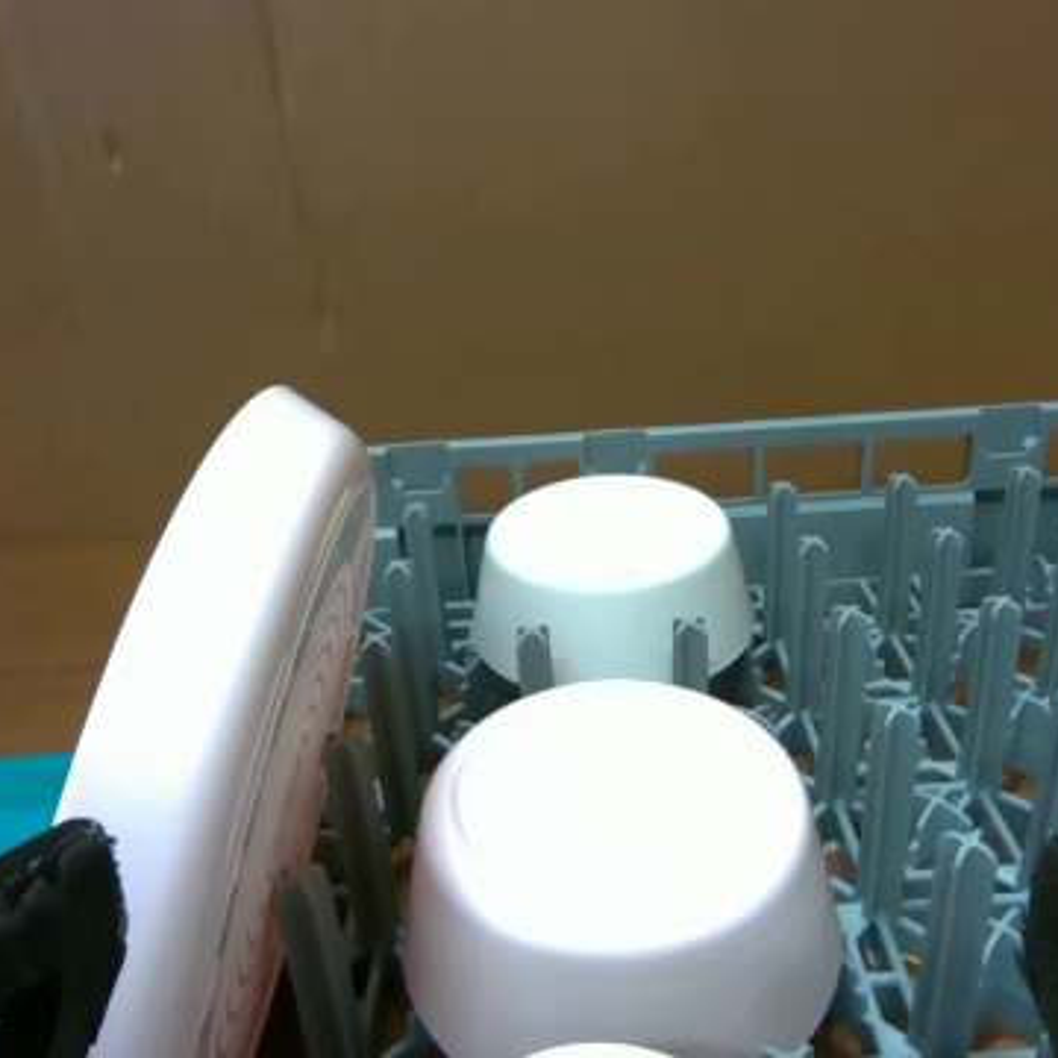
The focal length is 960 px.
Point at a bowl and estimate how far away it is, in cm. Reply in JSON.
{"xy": [621, 906], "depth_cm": 20.8}
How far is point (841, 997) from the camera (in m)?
0.272
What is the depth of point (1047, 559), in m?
0.464
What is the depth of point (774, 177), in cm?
53.8
